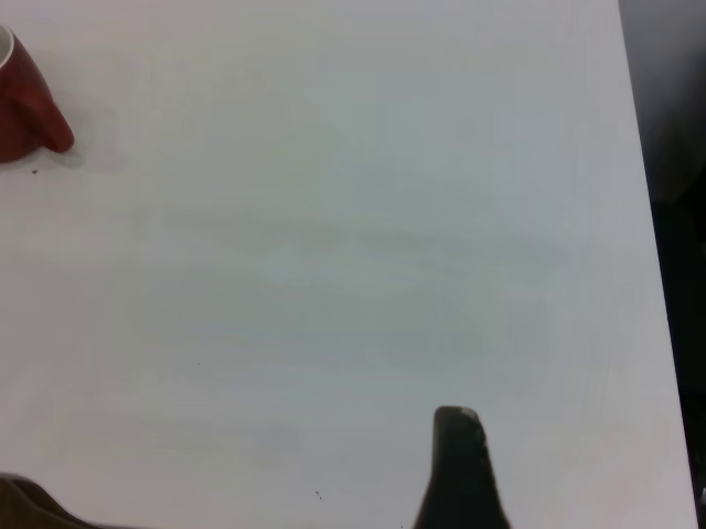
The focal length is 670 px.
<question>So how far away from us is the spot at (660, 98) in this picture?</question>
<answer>Approximately 1088 mm.</answer>
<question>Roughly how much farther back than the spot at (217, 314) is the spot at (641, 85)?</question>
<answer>Approximately 557 mm.</answer>
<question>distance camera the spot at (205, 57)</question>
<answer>Approximately 639 mm.</answer>
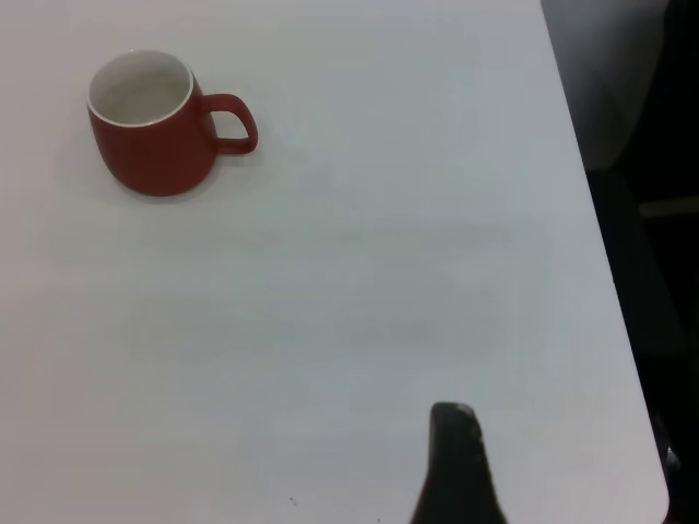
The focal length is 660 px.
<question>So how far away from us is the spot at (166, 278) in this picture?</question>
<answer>Approximately 525 mm.</answer>
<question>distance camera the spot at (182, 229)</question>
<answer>Approximately 547 mm.</answer>
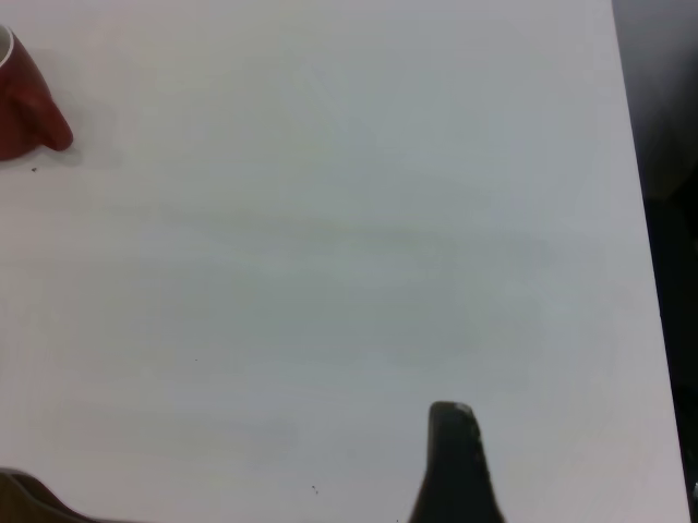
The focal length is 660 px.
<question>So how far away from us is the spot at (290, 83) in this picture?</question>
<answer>Approximately 628 mm.</answer>
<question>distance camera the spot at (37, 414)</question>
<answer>Approximately 466 mm.</answer>
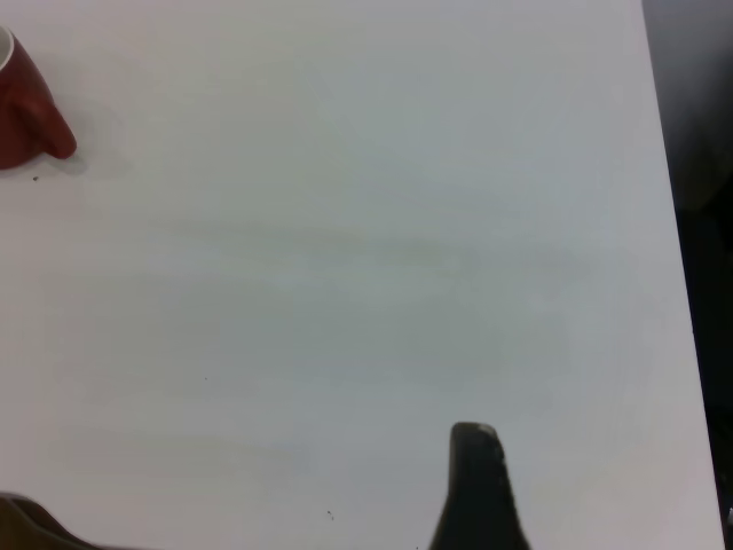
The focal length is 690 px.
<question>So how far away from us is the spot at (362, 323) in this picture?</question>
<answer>Approximately 517 mm.</answer>
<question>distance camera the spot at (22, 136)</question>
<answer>Approximately 542 mm.</answer>
